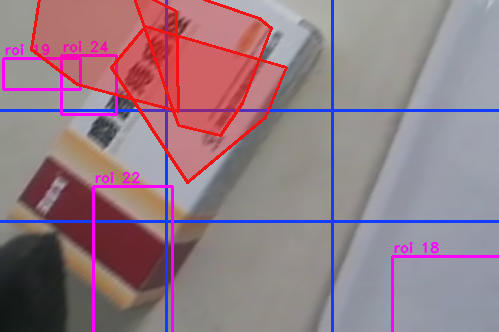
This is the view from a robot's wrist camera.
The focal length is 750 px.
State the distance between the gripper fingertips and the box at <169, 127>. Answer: 16.7 centimeters.
